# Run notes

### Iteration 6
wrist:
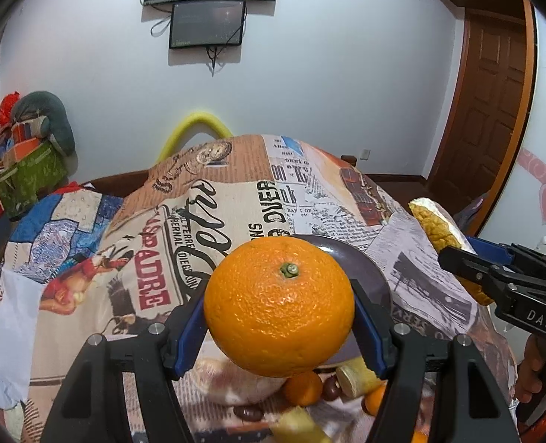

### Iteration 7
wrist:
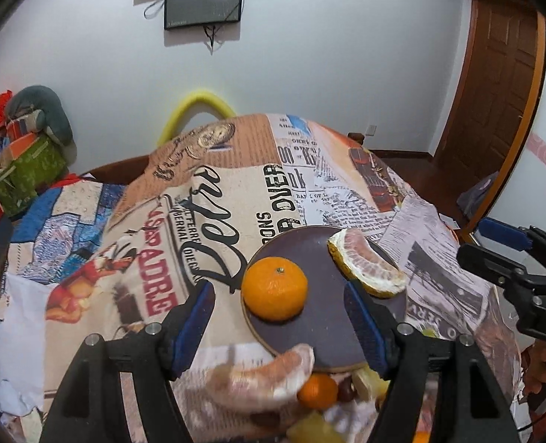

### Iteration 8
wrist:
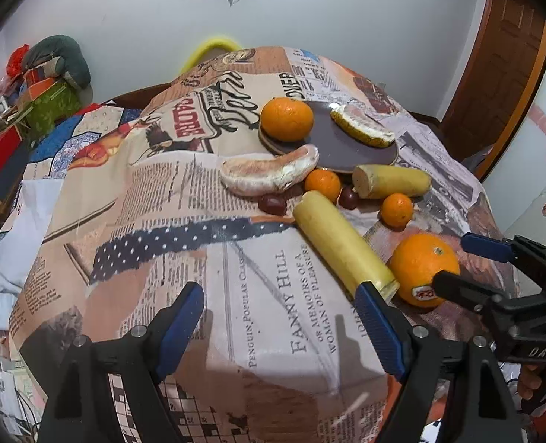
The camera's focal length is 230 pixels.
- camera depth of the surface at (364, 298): 9.8 cm
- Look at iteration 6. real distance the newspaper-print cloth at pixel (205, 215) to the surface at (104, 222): 52.1 cm
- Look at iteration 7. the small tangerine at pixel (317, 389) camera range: 15.4 cm
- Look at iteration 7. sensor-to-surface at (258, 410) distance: 14.3 cm
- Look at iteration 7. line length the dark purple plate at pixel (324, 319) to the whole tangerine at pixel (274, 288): 7.6 cm
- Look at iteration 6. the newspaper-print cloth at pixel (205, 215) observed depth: 38.4 cm
